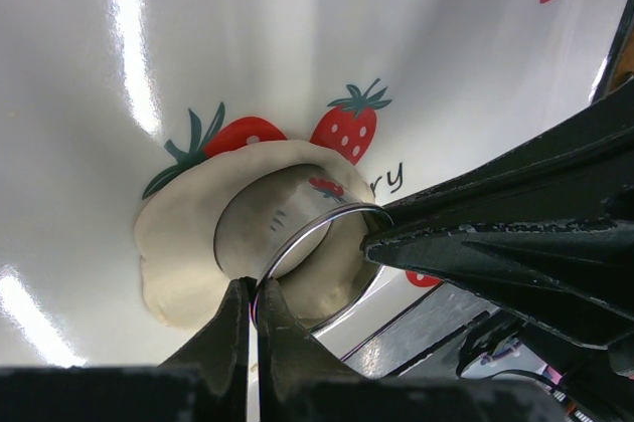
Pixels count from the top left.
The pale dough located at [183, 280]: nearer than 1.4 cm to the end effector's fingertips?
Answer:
No
